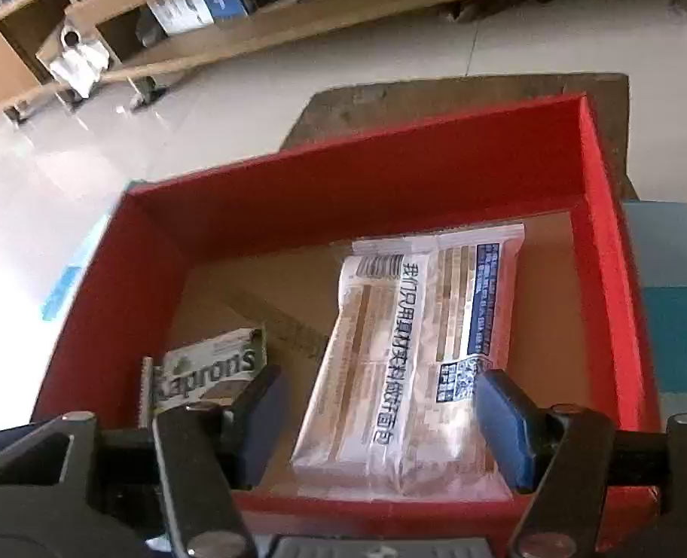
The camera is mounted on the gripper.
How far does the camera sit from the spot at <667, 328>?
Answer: 22 centimetres
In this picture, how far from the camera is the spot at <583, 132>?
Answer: 24 centimetres
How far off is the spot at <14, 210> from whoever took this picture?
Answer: 124 centimetres
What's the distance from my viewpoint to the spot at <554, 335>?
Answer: 24 centimetres
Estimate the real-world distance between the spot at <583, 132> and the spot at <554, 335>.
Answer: 10 centimetres
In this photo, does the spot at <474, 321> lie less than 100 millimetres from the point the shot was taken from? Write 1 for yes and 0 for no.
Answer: 0
